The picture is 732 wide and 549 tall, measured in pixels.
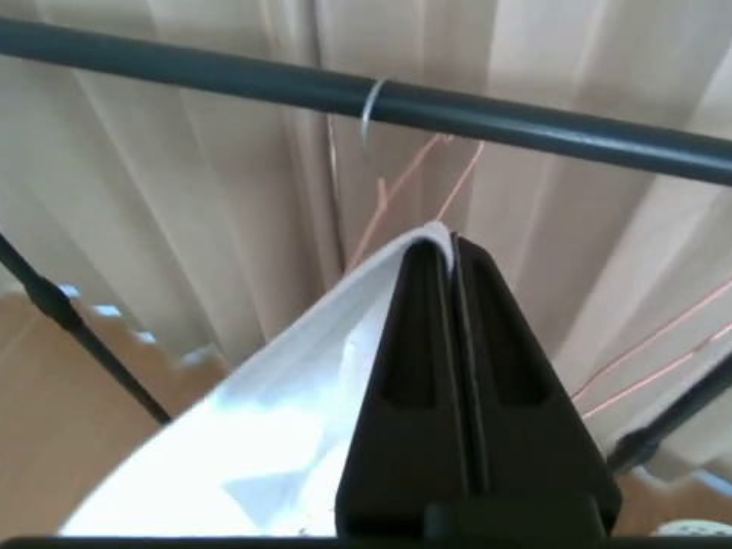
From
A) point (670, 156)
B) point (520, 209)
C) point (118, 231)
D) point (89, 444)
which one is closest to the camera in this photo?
point (670, 156)

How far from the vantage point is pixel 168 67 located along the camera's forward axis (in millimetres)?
293

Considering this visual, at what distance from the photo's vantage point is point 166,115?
0.741 metres

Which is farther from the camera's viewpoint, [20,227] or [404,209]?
[20,227]

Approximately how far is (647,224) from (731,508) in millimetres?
1077

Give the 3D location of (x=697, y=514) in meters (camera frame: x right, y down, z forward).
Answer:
(0.849, 0.615, 1.197)

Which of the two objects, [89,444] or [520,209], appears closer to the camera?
[520,209]

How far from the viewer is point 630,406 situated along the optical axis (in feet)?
3.249

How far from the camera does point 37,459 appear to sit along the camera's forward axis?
139.2 centimetres

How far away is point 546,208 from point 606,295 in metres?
0.178

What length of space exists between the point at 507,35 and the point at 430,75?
0.100 meters

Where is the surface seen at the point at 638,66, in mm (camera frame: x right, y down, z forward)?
(278, -212, 483)

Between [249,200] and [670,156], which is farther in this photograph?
[249,200]

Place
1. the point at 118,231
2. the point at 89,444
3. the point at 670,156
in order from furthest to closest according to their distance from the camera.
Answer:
the point at 89,444 > the point at 118,231 > the point at 670,156

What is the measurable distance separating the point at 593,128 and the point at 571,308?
59.9 cm

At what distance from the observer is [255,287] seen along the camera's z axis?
39.48 inches

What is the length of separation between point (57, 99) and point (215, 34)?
0.381 metres

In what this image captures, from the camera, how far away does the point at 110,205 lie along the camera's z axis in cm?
100.7

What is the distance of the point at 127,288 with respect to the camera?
1.279m

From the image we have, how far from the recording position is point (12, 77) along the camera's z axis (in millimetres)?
809

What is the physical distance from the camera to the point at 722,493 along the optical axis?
1227mm

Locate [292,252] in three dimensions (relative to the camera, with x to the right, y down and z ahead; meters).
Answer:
(-0.132, -0.041, 0.937)

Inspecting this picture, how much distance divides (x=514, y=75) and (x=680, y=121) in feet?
0.574
